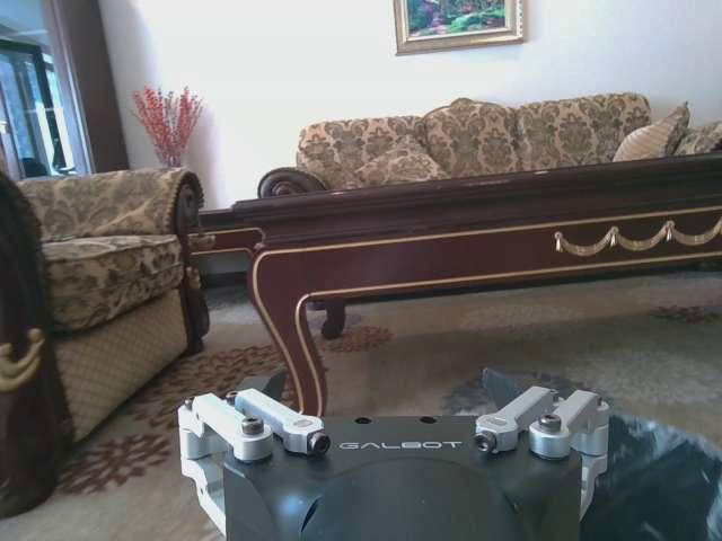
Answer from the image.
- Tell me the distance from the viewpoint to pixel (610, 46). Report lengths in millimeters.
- approx. 2754 mm
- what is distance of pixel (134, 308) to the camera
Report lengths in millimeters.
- approx. 1197 mm
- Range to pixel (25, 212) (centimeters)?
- approx. 80.6 cm
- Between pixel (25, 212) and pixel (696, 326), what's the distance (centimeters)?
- approx. 175.7 cm
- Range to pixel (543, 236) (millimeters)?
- approx. 876 mm
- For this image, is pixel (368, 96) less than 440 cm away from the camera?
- yes
